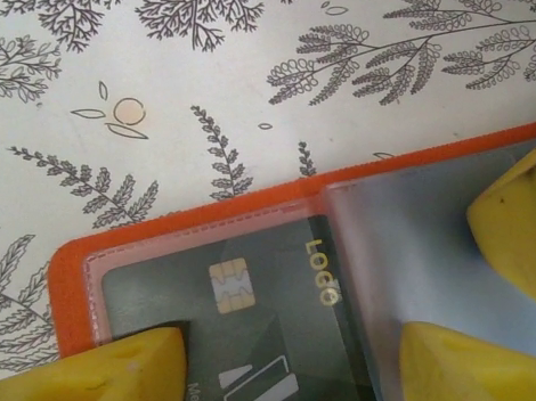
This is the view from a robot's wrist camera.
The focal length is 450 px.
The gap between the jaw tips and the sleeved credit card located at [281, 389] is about 0.4 in.
